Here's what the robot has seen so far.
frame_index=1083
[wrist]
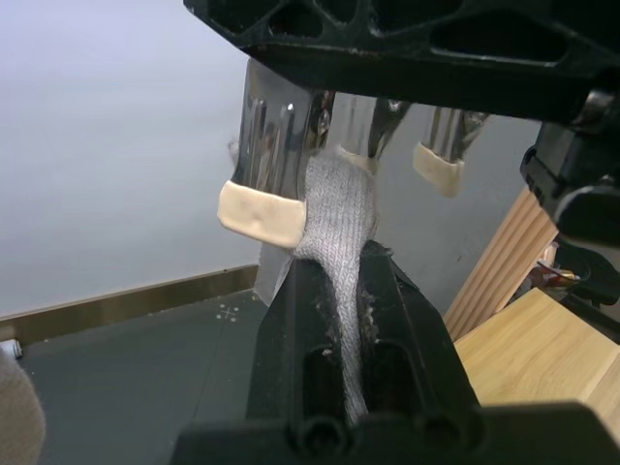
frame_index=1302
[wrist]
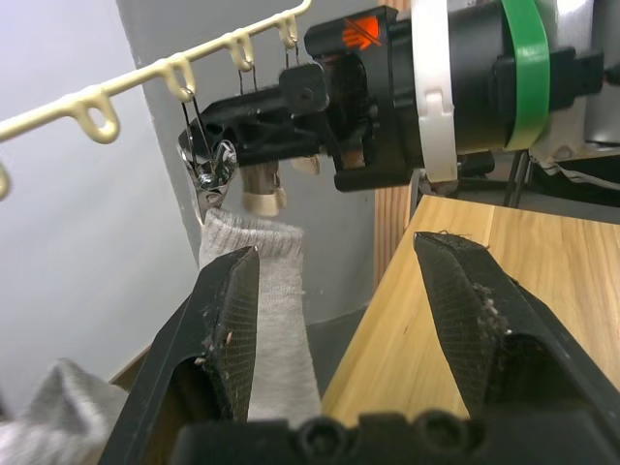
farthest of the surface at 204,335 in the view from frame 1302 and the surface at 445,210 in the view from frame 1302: the surface at 445,210 in the view from frame 1302
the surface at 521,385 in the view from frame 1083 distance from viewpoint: 0.33 m
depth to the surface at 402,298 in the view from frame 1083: 0.07 m
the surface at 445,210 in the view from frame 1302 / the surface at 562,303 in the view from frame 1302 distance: 0.20 m
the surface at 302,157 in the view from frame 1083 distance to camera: 0.08 m
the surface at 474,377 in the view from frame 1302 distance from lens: 0.07 m
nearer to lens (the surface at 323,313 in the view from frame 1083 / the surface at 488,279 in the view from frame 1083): the surface at 323,313 in the view from frame 1083
